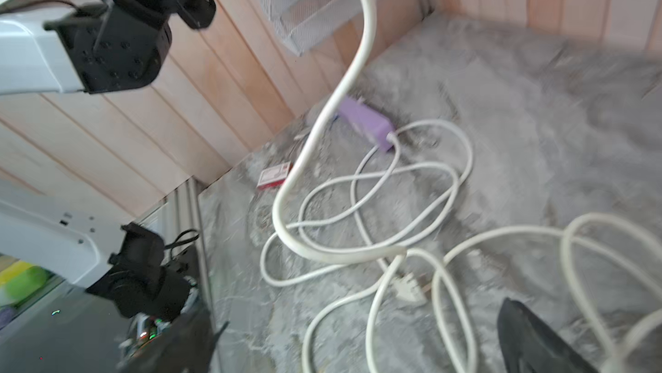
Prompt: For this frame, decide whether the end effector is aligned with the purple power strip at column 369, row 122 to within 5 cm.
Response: no

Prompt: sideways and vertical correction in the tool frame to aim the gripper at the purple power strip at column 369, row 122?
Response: 0.5 in right, 4.5 in down

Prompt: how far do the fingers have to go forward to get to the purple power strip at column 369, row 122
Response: around 16.6 in

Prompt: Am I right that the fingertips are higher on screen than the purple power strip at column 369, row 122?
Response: no

